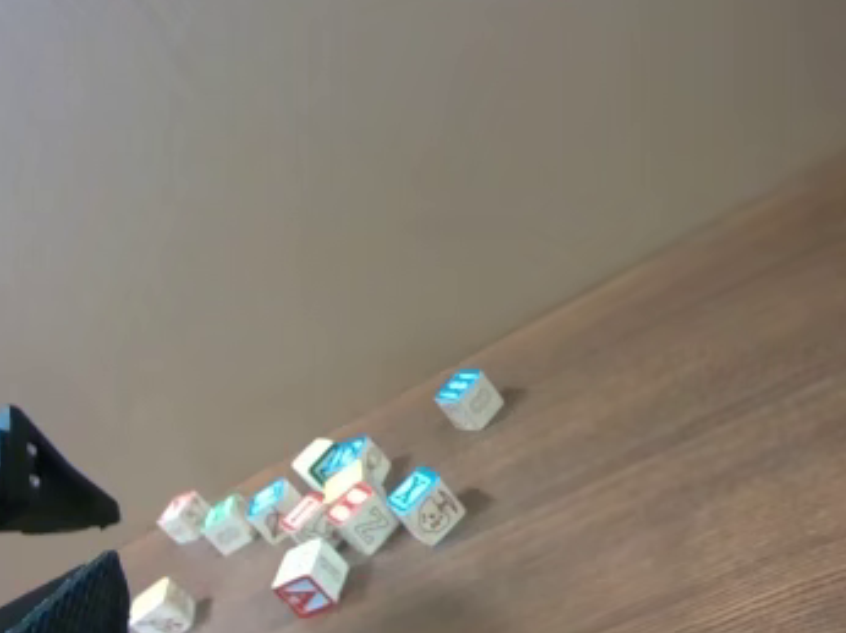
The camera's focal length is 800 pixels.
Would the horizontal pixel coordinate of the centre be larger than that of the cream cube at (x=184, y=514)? yes
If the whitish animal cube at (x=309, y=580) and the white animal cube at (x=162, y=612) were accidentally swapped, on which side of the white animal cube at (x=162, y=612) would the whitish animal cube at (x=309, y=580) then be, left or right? left
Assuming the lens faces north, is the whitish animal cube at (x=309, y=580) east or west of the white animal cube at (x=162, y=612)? east
